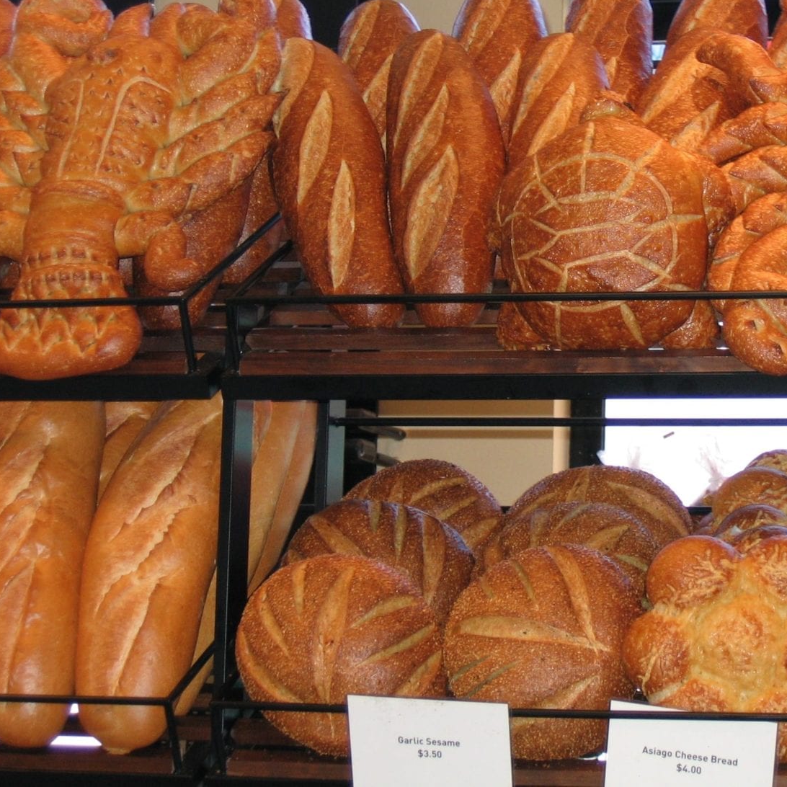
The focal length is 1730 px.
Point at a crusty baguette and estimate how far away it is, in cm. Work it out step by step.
Pixel: (149, 573)
Opposite edges: (110, 752), (188, 402)
Apparent size = sqrt((188 - 110)^2 + (752 - 402)^2) = 359 px
Physical size ≈ 34.1 cm
Depth = focal length * physical size / apparent size = 1730 * 34.1 / 359 = 164.3 cm
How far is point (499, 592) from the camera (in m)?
1.546
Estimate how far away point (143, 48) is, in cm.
170.8
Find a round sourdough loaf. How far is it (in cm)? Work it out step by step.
Pixel: (543, 643)
Opposite edges: (533, 757), (556, 545)
Apparent size = sqrt((556 - 533)^2 + (757 - 545)^2) = 213 px
Physical size ≈ 18.7 cm
Depth = focal length * physical size / apparent size = 1730 * 18.7 / 213 = 151.9 cm
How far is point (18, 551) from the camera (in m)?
1.651
